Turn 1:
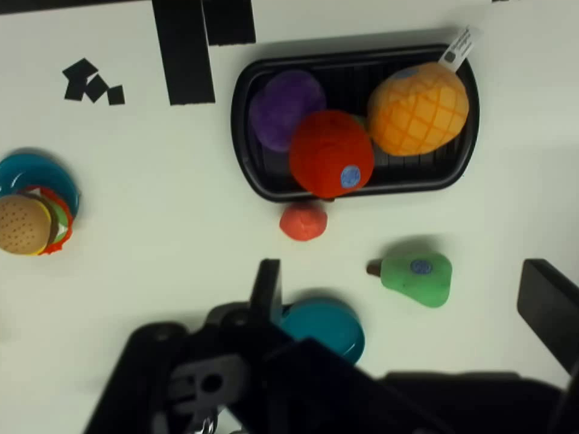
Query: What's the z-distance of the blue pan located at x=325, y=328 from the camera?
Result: 22.7 inches
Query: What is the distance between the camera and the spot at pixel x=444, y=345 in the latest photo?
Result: 23.2 inches
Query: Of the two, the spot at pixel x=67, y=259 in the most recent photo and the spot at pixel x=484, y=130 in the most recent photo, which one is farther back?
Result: the spot at pixel x=67, y=259 in the most recent photo
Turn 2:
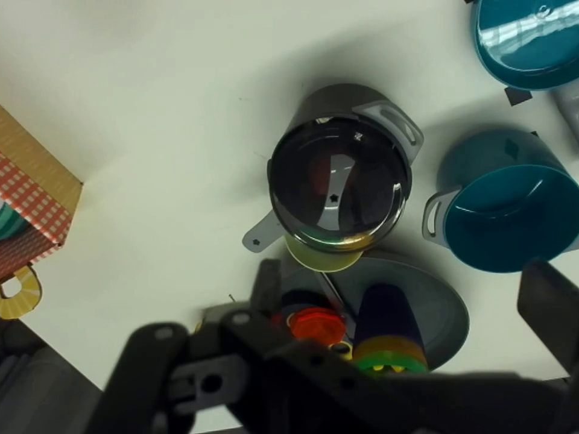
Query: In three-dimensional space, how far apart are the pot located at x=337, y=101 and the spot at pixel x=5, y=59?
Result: 12.5 inches
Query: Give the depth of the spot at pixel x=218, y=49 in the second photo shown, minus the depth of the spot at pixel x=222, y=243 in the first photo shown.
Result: -6.1 inches
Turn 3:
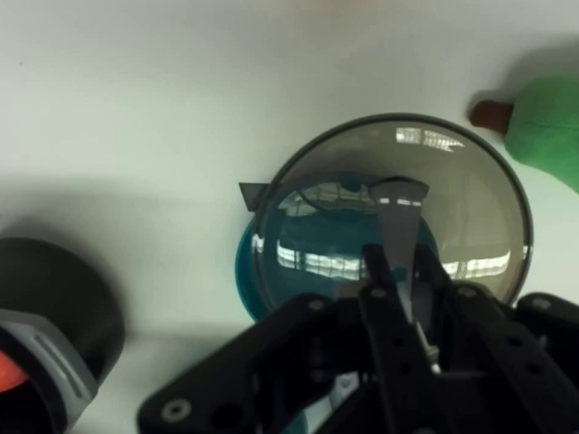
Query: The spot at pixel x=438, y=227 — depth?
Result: 6.8 inches
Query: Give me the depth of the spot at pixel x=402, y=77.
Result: 8.8 inches
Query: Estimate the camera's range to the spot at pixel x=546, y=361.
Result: 3.5 inches
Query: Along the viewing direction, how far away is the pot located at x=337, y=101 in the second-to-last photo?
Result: 13.7 inches
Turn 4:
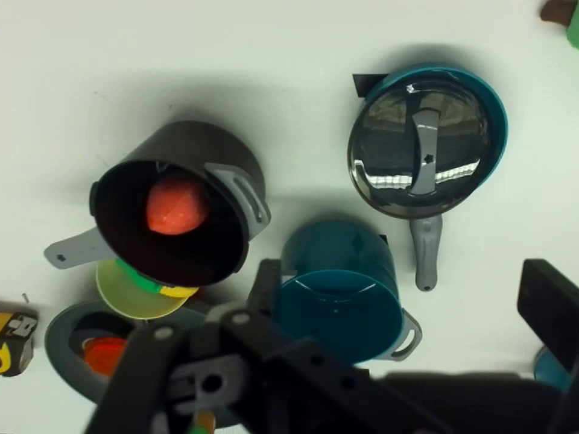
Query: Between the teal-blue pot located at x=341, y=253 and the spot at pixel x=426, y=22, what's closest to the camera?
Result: the spot at pixel x=426, y=22
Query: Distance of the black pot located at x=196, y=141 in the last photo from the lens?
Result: 12.7 inches
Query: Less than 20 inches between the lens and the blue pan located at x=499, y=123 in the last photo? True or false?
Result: true
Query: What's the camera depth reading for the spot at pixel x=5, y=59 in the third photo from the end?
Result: 16.8 inches
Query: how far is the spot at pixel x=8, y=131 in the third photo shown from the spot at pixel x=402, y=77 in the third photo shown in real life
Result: 8.4 inches
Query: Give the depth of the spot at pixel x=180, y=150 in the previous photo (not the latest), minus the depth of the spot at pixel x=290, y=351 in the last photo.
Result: 6.0 inches
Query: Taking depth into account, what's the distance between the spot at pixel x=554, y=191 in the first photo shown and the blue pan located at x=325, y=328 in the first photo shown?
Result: 12.8 inches
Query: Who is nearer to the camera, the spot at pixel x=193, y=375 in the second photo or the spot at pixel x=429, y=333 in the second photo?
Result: the spot at pixel x=193, y=375 in the second photo
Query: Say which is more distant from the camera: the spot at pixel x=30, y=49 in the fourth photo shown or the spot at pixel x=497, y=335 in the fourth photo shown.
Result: the spot at pixel x=497, y=335 in the fourth photo shown
